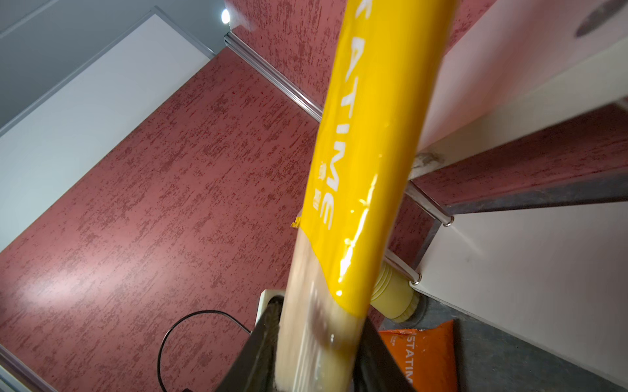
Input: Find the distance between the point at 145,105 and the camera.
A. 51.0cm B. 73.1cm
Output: B
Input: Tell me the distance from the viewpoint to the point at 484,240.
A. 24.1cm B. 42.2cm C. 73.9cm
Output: B
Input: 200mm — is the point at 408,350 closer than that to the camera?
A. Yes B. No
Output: B
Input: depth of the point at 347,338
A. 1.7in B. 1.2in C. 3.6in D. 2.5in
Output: D
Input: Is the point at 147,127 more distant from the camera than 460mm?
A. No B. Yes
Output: B
